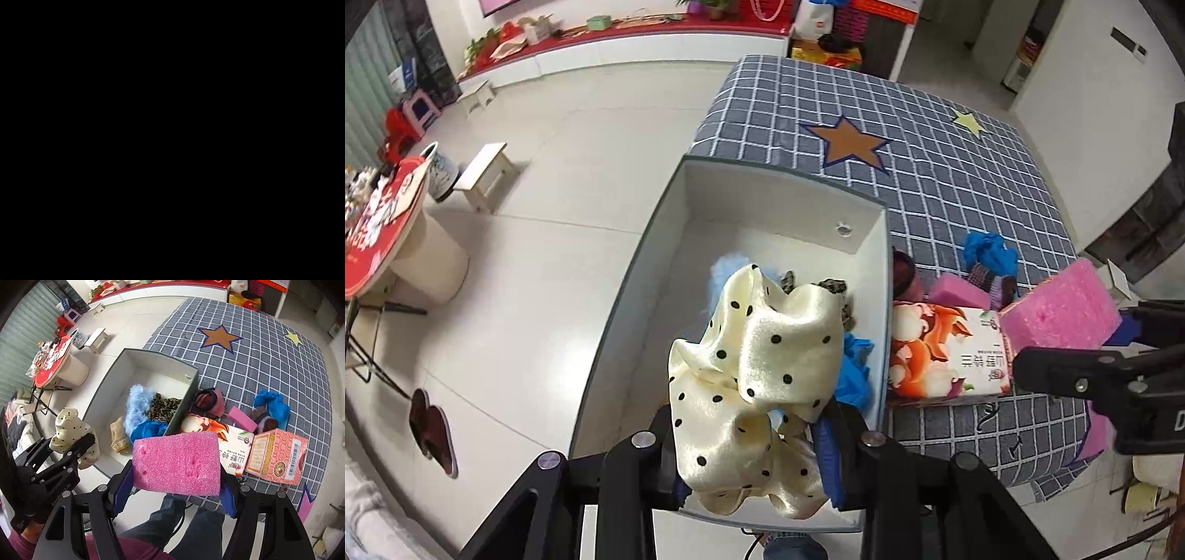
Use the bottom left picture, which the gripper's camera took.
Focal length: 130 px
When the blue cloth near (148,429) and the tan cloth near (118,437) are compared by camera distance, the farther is the tan cloth.
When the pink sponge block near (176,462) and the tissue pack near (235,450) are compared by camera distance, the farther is the tissue pack.
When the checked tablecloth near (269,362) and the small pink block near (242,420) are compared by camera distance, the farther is the checked tablecloth.
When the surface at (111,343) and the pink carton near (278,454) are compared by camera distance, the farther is the surface at (111,343).
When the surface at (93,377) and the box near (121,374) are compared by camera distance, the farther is the surface at (93,377).
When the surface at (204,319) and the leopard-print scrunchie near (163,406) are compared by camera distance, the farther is the surface at (204,319).
